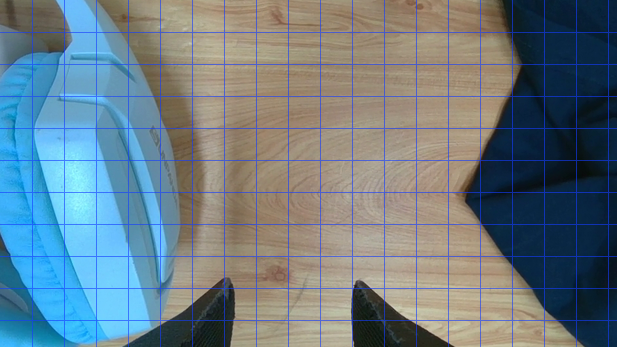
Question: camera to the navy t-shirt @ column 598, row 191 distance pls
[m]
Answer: 0.257

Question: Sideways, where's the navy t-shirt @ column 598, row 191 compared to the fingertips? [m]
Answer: right by 0.186

